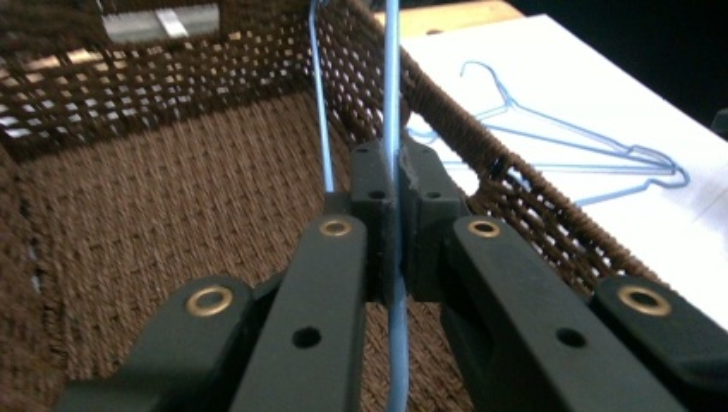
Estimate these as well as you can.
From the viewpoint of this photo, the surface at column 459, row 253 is 0.076 m away.
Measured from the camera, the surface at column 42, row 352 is 0.185 m away.
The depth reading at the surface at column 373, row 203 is 0.088 m.
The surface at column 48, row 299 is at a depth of 0.217 m.
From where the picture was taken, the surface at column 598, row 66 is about 0.601 m away.
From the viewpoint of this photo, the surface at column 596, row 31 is 0.809 m away.
